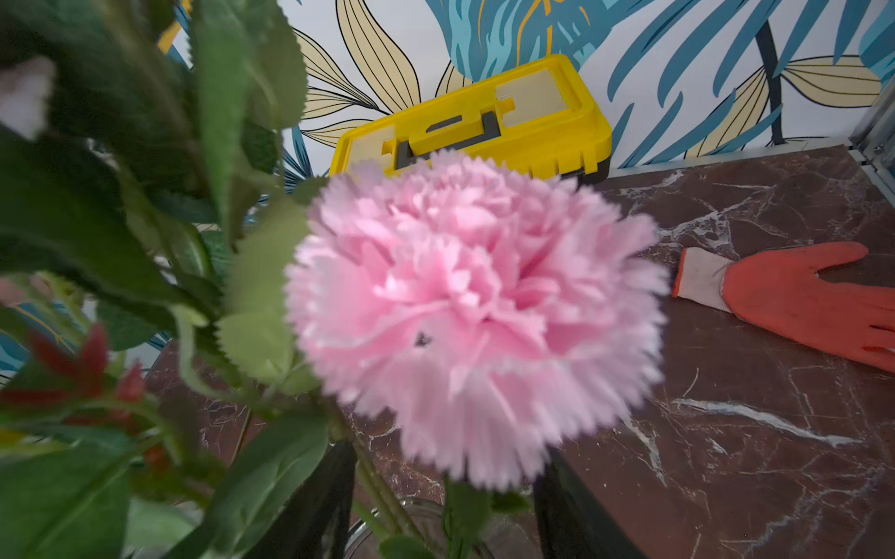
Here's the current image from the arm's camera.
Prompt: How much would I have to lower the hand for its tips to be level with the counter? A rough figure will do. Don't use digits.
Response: Two hundred eighty-six millimetres.

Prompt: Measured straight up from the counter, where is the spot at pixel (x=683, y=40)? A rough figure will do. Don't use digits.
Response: One hundred fifty-one millimetres.

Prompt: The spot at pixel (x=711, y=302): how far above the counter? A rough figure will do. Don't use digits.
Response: Zero millimetres.

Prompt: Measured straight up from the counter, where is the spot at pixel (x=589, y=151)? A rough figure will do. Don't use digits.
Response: One hundred fifty millimetres.

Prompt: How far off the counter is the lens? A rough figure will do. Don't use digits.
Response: Three hundred eighty-seven millimetres.

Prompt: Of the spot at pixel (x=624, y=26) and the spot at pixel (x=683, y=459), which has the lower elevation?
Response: The spot at pixel (x=683, y=459).

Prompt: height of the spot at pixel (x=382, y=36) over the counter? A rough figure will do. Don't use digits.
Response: Two hundred fifty-three millimetres.

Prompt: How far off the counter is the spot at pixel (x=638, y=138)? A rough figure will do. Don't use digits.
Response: Thirty-one millimetres.

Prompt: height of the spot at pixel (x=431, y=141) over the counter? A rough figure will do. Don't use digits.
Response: One hundred seventy-six millimetres.

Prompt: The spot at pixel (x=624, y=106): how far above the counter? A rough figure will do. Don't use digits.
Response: Eighty-four millimetres.

